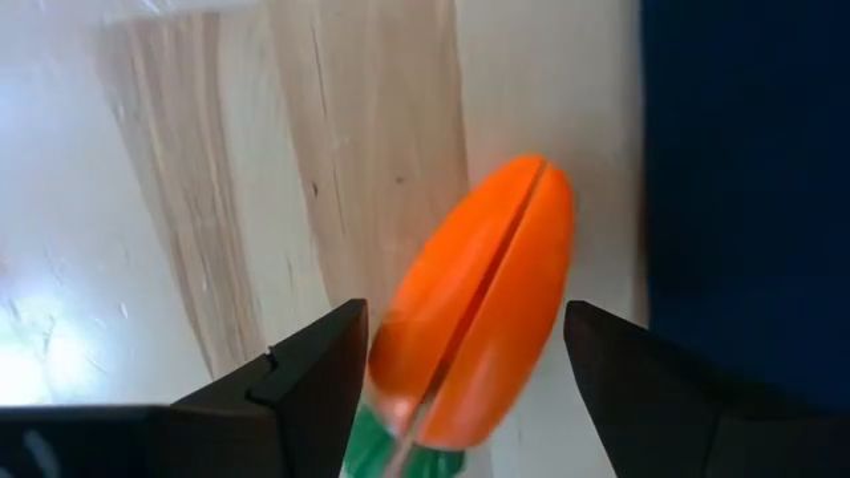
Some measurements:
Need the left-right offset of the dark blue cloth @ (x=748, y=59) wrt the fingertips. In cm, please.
7.3 centimeters to the right
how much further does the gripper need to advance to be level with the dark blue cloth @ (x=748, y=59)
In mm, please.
25 millimeters
